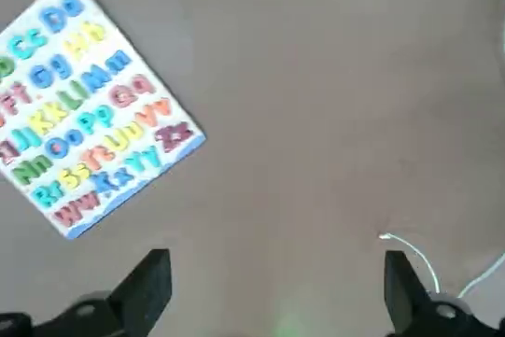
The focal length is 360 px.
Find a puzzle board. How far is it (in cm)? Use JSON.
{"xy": [88, 105], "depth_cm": 54.9}
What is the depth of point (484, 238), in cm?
61.9
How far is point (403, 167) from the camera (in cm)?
58.3
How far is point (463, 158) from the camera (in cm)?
58.1
